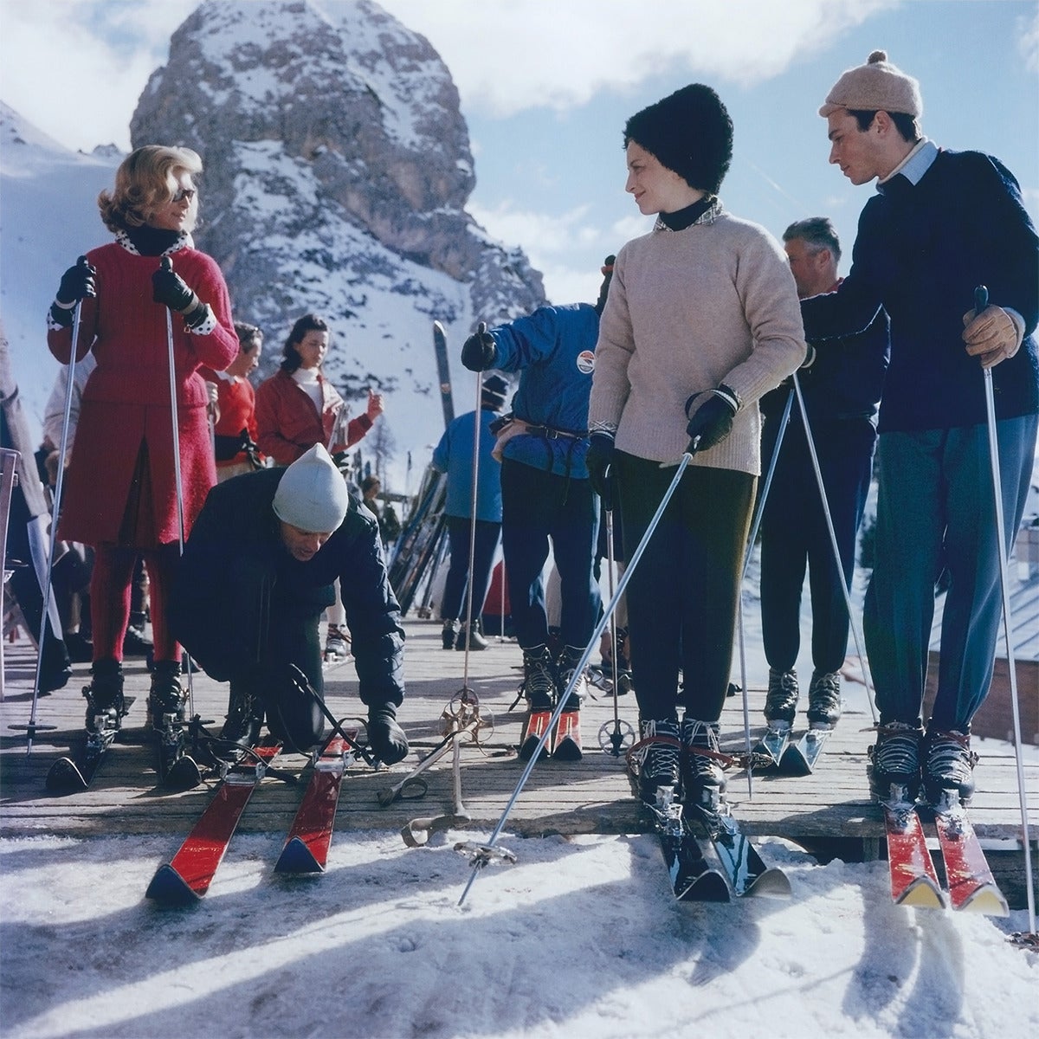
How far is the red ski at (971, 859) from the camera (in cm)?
217.0
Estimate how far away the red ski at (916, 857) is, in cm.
221.7
